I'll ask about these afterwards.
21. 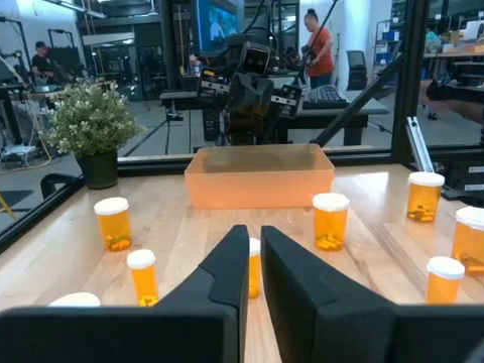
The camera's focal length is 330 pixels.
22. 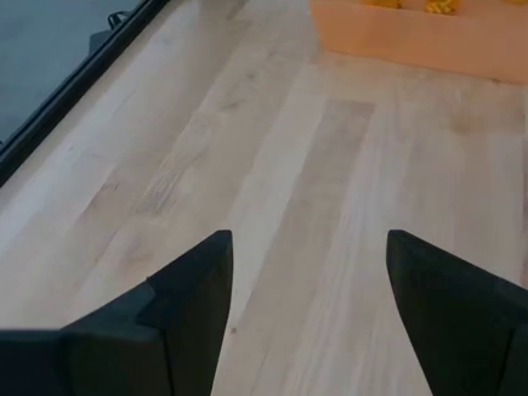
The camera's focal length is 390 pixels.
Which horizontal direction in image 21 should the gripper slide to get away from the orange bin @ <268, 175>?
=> left
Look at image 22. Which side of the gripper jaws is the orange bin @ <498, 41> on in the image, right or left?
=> right
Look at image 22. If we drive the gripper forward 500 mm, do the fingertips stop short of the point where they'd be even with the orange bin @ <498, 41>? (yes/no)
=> no
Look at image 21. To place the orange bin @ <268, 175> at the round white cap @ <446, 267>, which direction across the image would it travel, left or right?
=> right
